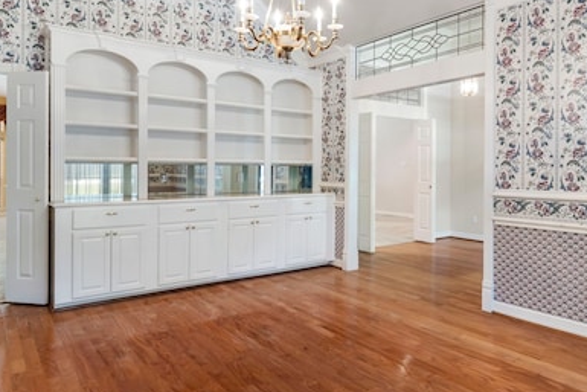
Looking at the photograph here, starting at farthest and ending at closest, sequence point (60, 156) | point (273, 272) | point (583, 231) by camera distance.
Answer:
1. point (273, 272)
2. point (60, 156)
3. point (583, 231)

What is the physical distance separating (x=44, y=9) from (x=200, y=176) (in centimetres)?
227

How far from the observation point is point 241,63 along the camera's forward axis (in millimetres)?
5310

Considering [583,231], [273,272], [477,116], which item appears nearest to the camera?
[583,231]

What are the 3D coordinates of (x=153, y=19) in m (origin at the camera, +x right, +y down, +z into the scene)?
(-1.57, -2.01, 5.13)

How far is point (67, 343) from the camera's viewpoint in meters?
3.43

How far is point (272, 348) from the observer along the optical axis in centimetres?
323

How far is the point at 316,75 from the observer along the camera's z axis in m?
5.87

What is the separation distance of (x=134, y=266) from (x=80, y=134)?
1.50 meters

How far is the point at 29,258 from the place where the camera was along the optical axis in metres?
4.36

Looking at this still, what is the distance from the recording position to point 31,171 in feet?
14.2

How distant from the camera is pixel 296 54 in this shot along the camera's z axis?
19.3ft

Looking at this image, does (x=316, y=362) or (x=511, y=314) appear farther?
(x=511, y=314)

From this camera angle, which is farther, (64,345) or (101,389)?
(64,345)

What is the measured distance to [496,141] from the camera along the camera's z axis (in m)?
3.87

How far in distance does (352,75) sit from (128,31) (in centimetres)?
261

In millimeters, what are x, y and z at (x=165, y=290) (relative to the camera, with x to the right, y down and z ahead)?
(-1283, 955, 4732)

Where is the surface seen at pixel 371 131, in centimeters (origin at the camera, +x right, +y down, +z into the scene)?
(128, -105, 709)

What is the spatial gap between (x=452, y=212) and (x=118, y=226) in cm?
595

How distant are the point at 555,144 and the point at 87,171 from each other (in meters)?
4.45

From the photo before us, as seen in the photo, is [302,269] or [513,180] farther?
[302,269]

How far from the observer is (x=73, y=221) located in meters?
4.21

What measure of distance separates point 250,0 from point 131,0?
2.83 m
